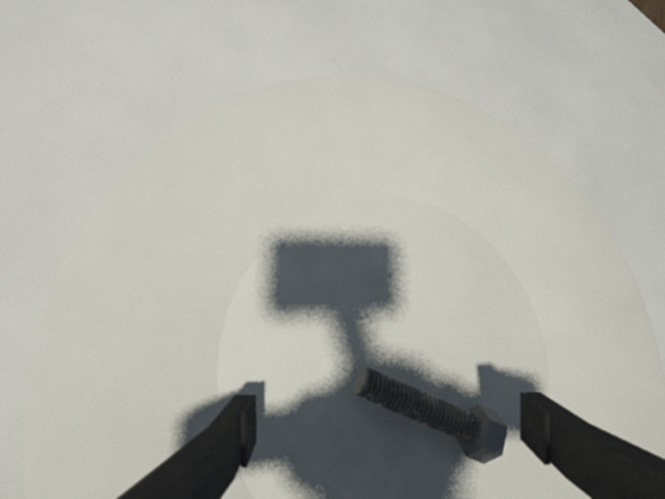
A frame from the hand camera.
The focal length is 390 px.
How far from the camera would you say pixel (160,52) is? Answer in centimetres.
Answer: It's roughly 18.1 centimetres from the lens.
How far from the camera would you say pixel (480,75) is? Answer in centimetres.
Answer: It's roughly 23.4 centimetres from the lens.
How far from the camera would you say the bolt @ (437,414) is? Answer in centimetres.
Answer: It's roughly 15.3 centimetres from the lens.
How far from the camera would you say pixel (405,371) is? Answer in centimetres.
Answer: It's roughly 16.9 centimetres from the lens.
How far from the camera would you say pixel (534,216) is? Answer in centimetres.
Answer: It's roughly 20.2 centimetres from the lens.
